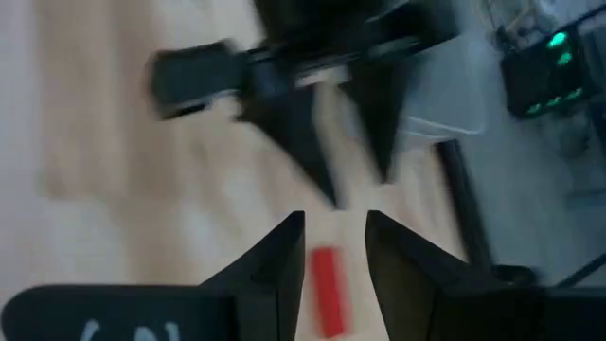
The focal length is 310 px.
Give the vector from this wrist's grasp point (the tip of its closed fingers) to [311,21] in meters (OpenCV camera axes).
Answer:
(-0.009, -0.093, 0.042)

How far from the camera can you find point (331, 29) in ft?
0.490

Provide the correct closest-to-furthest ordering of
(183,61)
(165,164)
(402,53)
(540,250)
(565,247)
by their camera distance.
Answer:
(183,61) < (402,53) < (165,164) < (540,250) < (565,247)

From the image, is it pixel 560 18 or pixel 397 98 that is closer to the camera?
pixel 397 98

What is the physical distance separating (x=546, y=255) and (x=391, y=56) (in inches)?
101.20

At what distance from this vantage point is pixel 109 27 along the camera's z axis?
0.233m

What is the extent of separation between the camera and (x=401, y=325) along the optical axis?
0.075 metres

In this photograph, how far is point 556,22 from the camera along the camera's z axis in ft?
9.372

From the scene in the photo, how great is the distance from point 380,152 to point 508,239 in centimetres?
213.4

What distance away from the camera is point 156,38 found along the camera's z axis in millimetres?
249

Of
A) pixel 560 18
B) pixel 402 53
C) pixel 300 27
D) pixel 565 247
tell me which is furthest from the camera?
pixel 560 18

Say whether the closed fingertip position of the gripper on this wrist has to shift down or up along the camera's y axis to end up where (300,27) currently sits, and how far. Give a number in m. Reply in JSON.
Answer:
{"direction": "up", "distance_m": 0.091}

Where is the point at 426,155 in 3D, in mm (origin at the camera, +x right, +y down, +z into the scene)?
(152, -22, 391)

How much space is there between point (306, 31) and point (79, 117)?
0.170 metres

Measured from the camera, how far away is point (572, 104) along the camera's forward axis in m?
2.123

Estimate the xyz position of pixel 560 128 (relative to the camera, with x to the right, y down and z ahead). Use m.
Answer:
(2.203, -0.387, 2.657)

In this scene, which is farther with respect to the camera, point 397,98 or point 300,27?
point 397,98

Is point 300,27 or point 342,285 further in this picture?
point 342,285

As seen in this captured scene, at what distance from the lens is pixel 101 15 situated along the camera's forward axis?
23.2 cm

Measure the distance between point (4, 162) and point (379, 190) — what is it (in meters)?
0.304

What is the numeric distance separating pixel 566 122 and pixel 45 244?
3.556 meters

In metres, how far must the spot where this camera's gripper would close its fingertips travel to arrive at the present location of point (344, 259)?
0.198

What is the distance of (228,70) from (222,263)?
0.162 m

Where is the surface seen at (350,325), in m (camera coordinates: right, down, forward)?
(0.040, 0.141, 0.282)

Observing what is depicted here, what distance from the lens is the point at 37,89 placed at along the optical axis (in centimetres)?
20.2

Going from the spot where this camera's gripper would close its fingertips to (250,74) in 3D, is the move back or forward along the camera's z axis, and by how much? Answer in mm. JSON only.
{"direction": "forward", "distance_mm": 20}

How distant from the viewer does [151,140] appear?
0.757 ft
